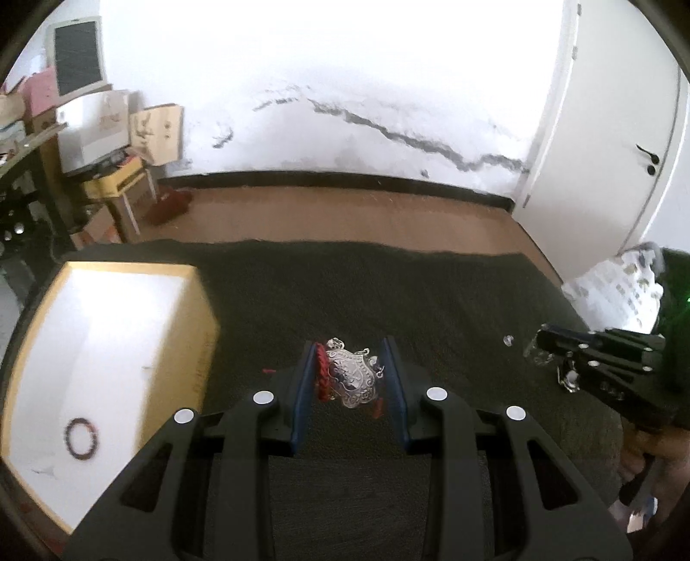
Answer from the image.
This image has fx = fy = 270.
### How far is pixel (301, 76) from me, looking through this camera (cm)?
Close to 105.0 cm.

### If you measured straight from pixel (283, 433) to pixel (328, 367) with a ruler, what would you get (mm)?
roughly 51 mm

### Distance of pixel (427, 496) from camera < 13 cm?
no

